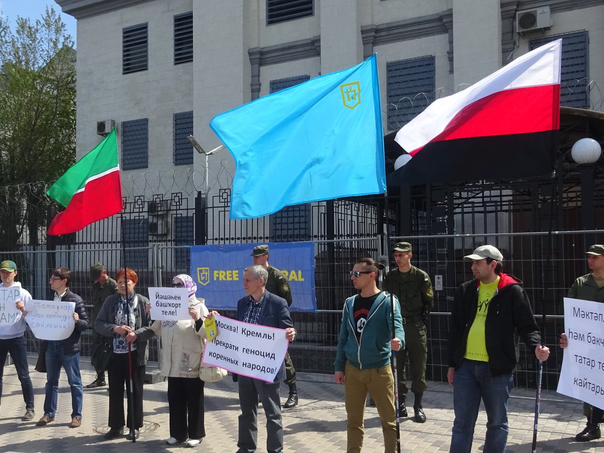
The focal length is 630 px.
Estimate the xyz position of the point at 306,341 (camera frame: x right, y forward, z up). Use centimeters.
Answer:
(8, 1153, -209)

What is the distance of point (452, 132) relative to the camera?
5.48 m

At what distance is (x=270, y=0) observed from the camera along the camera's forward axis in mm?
19069

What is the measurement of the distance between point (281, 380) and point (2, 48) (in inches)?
1102

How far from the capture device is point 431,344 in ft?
31.7

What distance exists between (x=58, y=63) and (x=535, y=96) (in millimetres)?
28028

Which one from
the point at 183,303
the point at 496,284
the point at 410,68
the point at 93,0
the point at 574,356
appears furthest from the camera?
the point at 93,0

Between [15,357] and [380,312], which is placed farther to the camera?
[15,357]

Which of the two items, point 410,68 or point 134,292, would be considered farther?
point 410,68

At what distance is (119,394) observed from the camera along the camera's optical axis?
7.08 metres

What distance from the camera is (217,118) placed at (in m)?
6.44

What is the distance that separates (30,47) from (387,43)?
63.6 feet

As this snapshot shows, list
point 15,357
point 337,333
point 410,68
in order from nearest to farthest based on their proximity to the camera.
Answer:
point 15,357, point 337,333, point 410,68

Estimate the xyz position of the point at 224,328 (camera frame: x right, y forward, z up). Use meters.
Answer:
(-0.77, 6.23, -1.01)

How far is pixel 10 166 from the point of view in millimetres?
28647

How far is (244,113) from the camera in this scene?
6.52 meters

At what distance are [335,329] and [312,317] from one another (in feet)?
2.15

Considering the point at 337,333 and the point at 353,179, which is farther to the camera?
the point at 337,333

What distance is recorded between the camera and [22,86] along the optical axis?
27.9 m

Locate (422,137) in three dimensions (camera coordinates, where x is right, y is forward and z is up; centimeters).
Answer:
(103, 558, 76)

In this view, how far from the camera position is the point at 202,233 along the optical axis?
11.7 m

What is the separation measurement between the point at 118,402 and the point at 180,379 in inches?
38.1

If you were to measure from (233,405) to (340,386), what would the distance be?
204 centimetres
